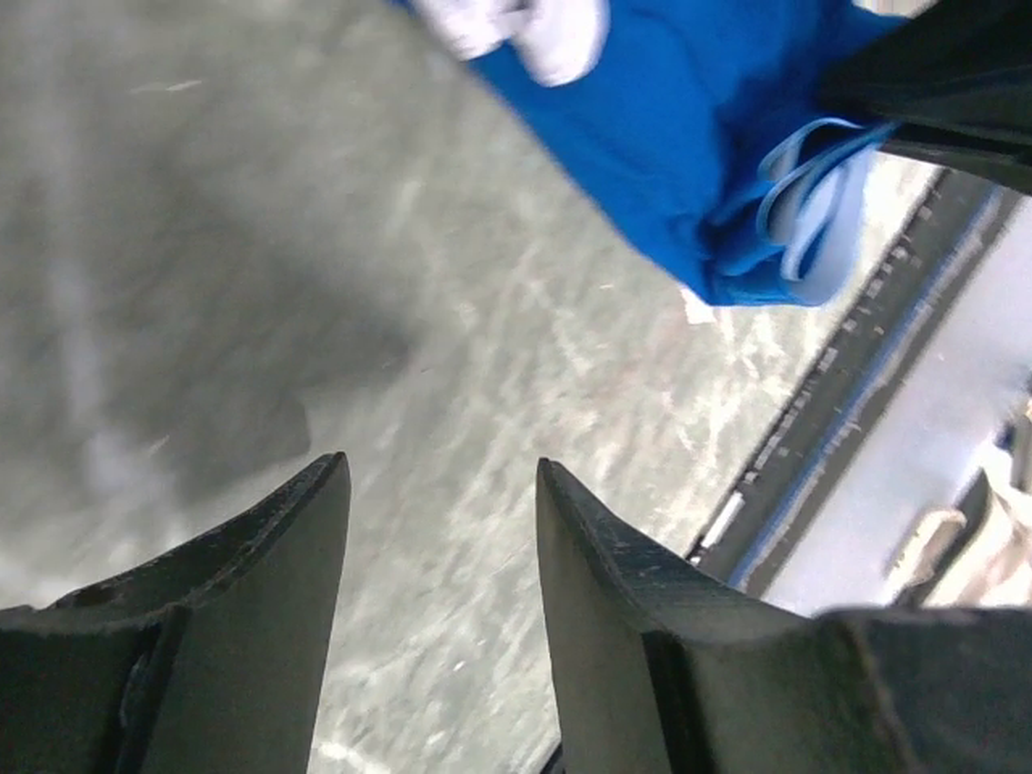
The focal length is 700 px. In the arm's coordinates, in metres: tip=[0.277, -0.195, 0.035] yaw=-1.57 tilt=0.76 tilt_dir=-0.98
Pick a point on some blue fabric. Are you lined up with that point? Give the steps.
Blue fabric: at (692, 137)
Spot straight below the gripper: (376, 420)
Offset right in the image ≈ 0.081 m
Offset up in the image ≈ 0.061 m
Image right, in the arm's axes = (cos(yaw), sin(yaw)) = (cos(-1.57), sin(-1.57)) = (0.001, -1.000)
Image up, in the arm's axes = (-sin(yaw), cos(yaw)) = (1.000, 0.001)
Move = offset right * image right + offset up * image up = 0.081 * (0.001, -1.000) + 0.061 * (1.000, 0.001) = (0.061, -0.081) m
New position = tip + move = (0.277, -0.195) + (0.061, -0.081) = (0.338, -0.276) m
Length of the move = sqrt(0.061^2 + (-0.081)^2) = 0.101 m
Lined up (within 0.02 m)? 0.101 >= 0.02, so no
